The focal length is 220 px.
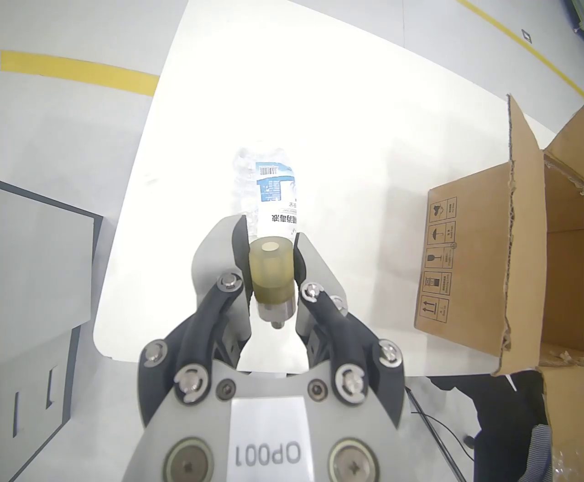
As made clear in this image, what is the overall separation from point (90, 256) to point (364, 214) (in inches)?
34.12

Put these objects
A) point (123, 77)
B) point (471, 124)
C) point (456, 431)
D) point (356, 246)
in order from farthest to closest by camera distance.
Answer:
1. point (456, 431)
2. point (123, 77)
3. point (471, 124)
4. point (356, 246)

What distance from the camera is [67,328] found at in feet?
1.954

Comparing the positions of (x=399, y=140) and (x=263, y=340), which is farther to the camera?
(x=399, y=140)

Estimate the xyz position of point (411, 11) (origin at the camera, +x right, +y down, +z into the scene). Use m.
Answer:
(0.880, -1.482, 1.285)

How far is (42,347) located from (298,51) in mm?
946

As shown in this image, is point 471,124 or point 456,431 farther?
point 456,431

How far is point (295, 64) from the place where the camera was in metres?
0.342

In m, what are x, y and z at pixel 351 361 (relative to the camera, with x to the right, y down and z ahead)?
(0.023, 0.038, 0.066)

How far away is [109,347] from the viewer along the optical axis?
246 mm

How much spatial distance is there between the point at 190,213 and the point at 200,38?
270 millimetres

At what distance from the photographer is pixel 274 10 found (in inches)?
13.59

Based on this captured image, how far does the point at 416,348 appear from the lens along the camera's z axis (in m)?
0.340

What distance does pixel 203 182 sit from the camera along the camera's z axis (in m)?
0.290

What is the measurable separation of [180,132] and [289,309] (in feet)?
0.936

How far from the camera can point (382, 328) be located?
1.083ft

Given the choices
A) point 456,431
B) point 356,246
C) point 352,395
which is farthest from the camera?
point 456,431

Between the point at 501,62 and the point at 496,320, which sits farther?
the point at 501,62

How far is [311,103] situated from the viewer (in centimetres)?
34.1

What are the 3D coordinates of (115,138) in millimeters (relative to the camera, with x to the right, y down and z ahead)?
(-637, -390, 823)

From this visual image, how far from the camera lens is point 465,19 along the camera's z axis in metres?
1.432

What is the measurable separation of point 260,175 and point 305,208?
9.8 centimetres

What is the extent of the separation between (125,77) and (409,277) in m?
1.222
